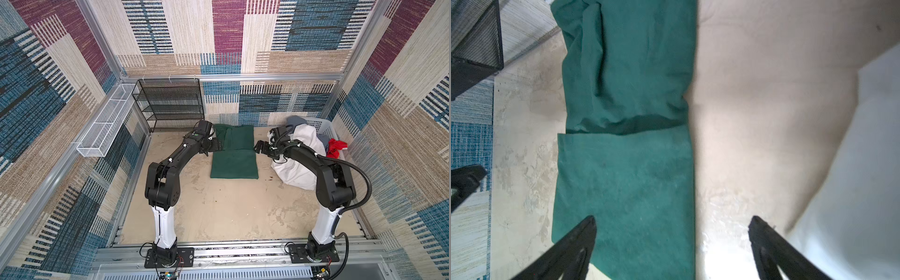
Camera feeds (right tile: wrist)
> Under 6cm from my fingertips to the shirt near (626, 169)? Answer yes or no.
no
